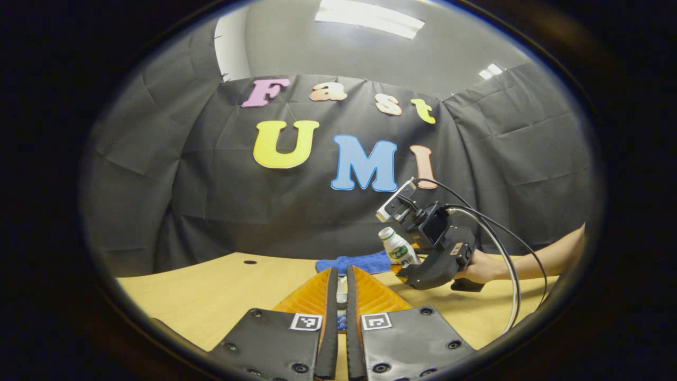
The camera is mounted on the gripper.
Measured from the camera, is point (318, 209) farther than point (392, 98)? Return JSON.
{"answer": false}

distance from camera to point (322, 245)? I need it in cm. Return JSON.
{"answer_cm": 78.7}

how much deeper in the frame is point (427, 103) than point (393, 173)
I need it in cm. Return JSON.
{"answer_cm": 17.3}

From the viewpoint of this shot, is point (446, 86) under 60 centimeters away? Return JSON.
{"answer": false}

If I'm looking through this camera, how far away is point (344, 66)? I need it in cm. Return JSON.
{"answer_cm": 110.7}

